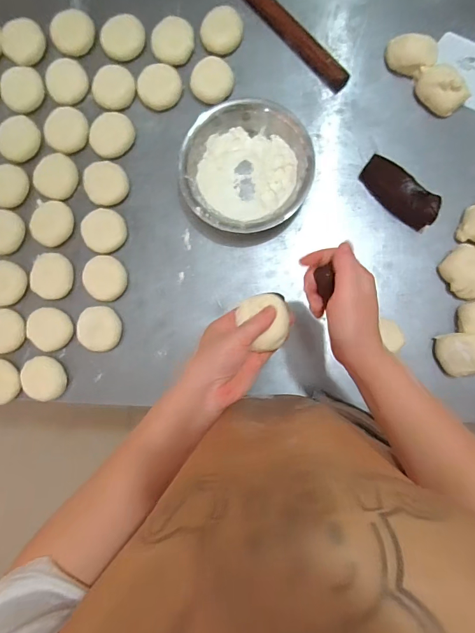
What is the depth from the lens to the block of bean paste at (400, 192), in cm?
57.7
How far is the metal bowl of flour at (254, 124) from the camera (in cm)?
57.9
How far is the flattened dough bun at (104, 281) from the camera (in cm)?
59.9
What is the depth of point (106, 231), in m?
0.592
